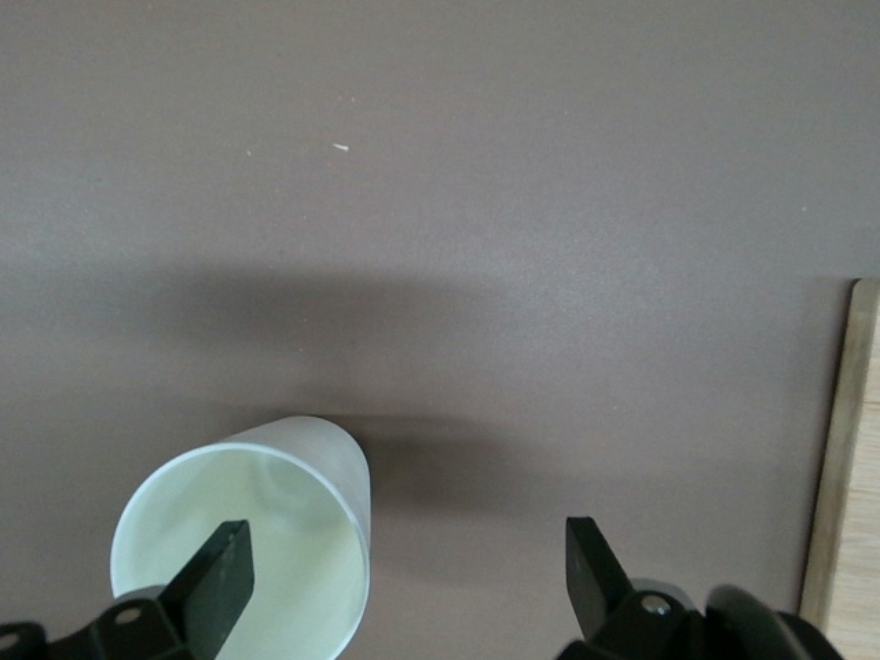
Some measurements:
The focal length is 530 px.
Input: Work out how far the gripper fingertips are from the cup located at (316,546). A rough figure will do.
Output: 8 centimetres
